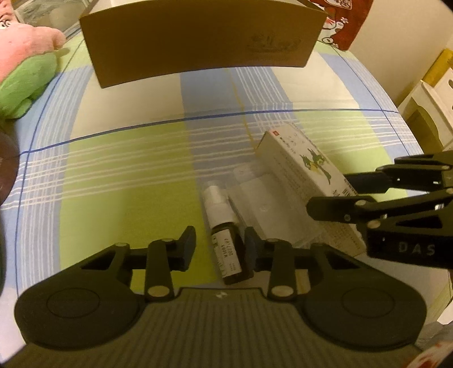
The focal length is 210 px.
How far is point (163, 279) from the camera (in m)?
0.068
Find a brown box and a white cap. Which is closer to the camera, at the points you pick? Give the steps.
Brown box: pixel (140, 40), depth ~ 20.6 cm
White cap: pixel (219, 211), depth ~ 17.5 cm
Compare the depths: 17.5 < 20.6
Closer: white cap
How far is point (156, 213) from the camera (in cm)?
18.8
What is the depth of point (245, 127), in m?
0.244
